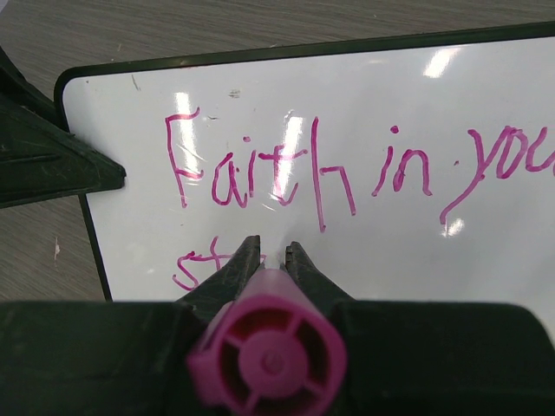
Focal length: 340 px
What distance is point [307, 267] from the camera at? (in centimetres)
Approximately 10.9 cm.
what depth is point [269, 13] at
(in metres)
0.362 m or so.
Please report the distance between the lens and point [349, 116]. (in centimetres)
Looks like 16.1 cm.
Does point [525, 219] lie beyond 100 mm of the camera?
yep
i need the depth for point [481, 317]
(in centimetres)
3.4 cm.
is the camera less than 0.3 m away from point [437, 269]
yep
